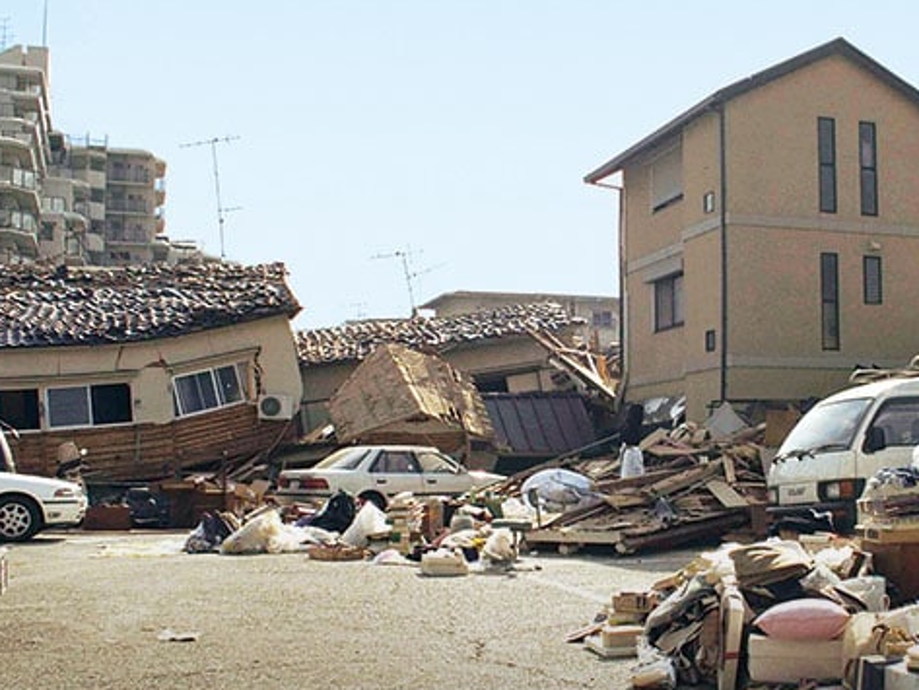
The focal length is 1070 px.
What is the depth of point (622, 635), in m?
7.133
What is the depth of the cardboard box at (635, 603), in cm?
760.2
